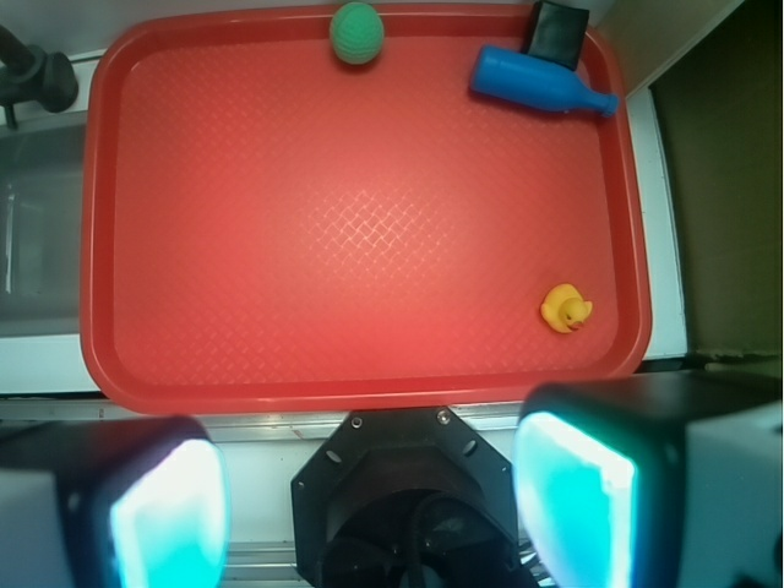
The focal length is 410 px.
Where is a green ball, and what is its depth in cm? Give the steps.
Position in the image: (358, 27)
Edge pixels: (330, 33), (384, 33)
Span in the image = 384 - 330 = 54 px
Real span ≈ 3.9 cm
Distance = focal length * real span / span in the image = 410 * 3.9 / 54 = 29.6 cm
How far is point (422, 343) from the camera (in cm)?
29.4
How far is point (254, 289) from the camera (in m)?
0.295
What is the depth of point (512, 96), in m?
0.293
